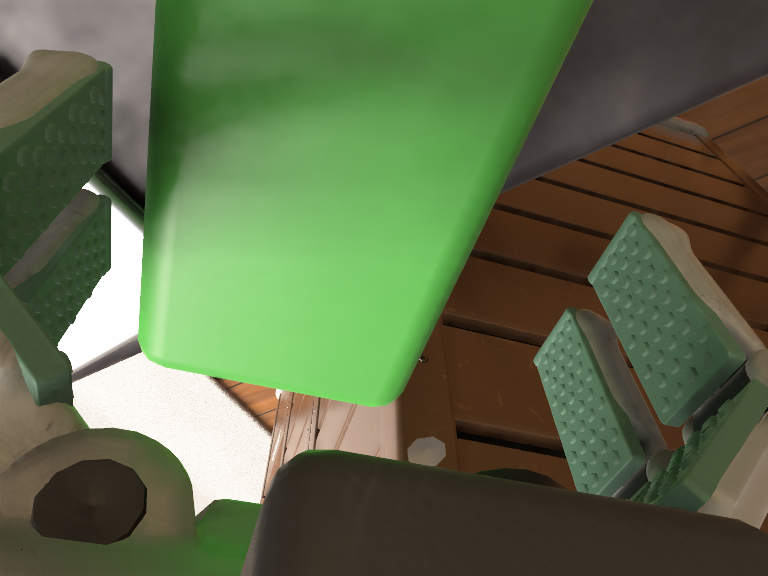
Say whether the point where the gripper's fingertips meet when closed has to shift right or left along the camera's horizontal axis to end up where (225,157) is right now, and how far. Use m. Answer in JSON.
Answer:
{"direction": "left", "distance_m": 0.028}

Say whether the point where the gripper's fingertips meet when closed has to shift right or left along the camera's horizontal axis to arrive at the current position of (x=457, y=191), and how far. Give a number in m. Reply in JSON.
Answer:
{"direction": "right", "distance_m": 0.021}

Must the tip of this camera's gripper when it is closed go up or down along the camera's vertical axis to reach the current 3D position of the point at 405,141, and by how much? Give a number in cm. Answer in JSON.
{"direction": "up", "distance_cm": 1.9}

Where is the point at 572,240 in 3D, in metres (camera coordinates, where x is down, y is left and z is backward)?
(-0.038, -0.150, -0.458)

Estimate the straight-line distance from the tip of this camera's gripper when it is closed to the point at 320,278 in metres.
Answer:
0.01

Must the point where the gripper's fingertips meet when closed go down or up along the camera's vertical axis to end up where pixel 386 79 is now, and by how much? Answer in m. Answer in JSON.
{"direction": "up", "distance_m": 0.028}

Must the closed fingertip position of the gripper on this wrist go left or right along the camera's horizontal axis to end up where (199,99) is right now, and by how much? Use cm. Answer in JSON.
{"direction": "left", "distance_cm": 3.1}

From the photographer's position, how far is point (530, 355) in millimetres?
330

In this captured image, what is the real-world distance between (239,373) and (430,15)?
105 mm

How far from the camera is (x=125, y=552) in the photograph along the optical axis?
44mm

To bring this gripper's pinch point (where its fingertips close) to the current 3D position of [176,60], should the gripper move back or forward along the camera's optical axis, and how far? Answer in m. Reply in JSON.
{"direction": "back", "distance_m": 0.027}

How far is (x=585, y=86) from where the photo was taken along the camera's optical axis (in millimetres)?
212

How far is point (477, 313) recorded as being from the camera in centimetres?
34.5

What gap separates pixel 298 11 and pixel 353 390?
101mm

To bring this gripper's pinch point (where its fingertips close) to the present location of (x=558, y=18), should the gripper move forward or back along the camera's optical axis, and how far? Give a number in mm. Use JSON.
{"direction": "back", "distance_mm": 31}

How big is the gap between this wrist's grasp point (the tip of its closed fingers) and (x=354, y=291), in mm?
15

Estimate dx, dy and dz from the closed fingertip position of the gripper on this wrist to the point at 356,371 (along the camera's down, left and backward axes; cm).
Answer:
(3.5, 0.3, -2.6)

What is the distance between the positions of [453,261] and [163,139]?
0.229 feet

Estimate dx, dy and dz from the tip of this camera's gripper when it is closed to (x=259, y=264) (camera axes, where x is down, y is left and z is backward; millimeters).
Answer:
(6, 25, -2)

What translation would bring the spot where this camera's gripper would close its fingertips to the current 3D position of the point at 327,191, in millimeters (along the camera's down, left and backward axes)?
(-9, 7, 10)
